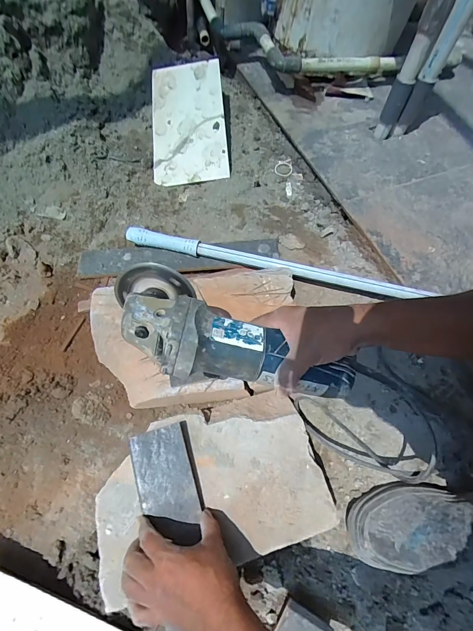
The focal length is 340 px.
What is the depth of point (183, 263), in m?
0.673
